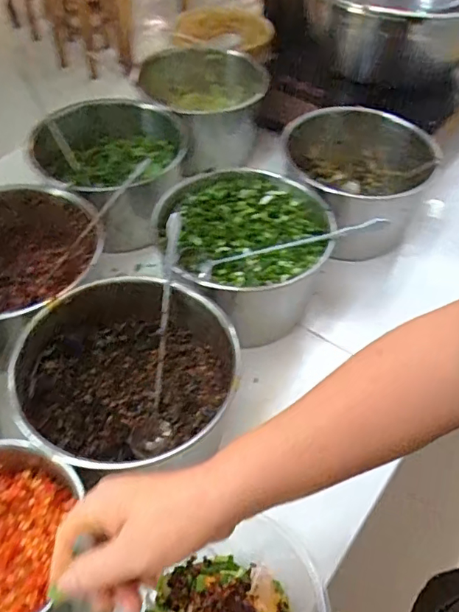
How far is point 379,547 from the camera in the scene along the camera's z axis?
1.095 metres

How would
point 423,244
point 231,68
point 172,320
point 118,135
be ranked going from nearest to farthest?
point 172,320 < point 423,244 < point 118,135 < point 231,68

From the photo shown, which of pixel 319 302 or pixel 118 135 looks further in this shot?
pixel 118 135

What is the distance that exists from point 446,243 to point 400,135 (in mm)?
205

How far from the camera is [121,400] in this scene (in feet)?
1.824

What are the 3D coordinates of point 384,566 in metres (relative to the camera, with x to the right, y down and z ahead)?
(0.331, 0.558, 1.086)

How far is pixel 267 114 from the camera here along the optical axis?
0.937 m

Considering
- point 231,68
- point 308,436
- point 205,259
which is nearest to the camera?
point 308,436

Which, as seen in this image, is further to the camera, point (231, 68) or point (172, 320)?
point (231, 68)

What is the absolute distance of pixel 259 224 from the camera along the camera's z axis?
27.52 inches

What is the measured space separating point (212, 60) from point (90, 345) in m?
0.603

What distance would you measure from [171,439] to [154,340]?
0.376 feet

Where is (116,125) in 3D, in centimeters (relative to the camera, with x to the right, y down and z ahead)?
(-17.6, -28.1, 82.0)

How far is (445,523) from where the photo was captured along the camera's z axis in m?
1.069

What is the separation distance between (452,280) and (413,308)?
0.230 feet

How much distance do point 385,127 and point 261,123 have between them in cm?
23.1

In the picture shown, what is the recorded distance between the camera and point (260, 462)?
317 millimetres

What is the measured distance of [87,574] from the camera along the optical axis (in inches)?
12.30

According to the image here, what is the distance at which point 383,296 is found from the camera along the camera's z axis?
2.486ft

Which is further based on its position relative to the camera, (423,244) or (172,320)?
(423,244)

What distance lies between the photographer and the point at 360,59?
96.0cm

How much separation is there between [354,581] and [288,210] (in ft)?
2.778

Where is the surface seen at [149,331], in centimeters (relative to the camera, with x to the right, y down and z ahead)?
(-9.3, 3.0, 59.6)
